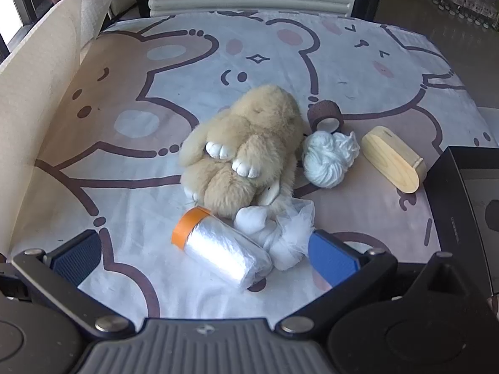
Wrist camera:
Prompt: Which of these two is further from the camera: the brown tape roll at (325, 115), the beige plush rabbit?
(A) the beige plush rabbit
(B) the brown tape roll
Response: (B) the brown tape roll

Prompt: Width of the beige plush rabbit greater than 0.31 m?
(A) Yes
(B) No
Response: (B) No

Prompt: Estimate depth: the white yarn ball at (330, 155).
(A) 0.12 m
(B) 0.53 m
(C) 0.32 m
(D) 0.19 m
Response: (C) 0.32 m

